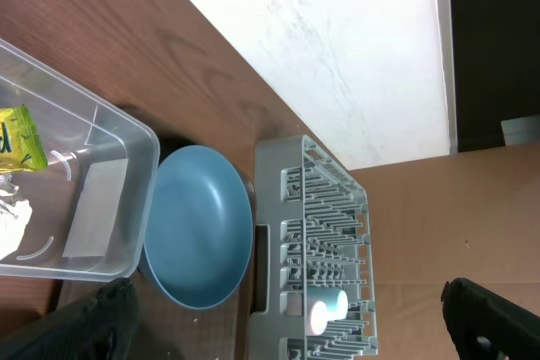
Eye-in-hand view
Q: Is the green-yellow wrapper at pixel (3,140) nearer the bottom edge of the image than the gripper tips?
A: no
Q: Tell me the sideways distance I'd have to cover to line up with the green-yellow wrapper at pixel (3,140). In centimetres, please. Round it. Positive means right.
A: -20
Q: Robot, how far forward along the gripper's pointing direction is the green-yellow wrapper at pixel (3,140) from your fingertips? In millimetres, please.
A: 147
